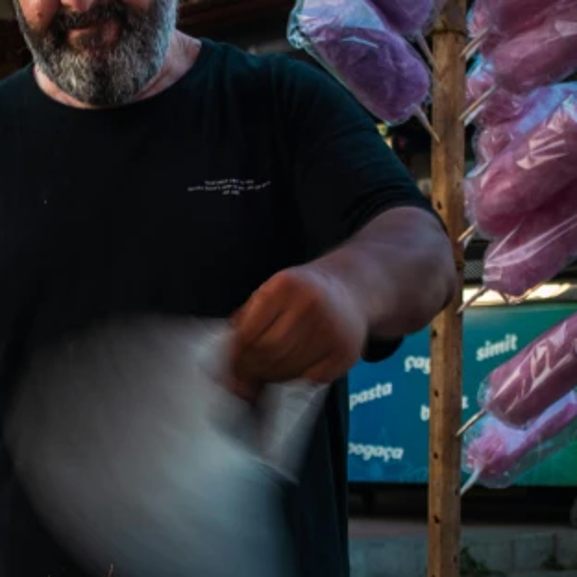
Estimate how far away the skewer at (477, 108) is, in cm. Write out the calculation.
Edge pixels: (492, 85), (462, 123)
Physical span ≈ 15.0 cm
Span in the image = √((492 − 462)² + (123 − 85)²) = 48 px
Focal length ≈ 1450 px
Distance from the camera = focal length × physical span / span in the image = 1450 × 15.0 / 48 = 453.1 cm
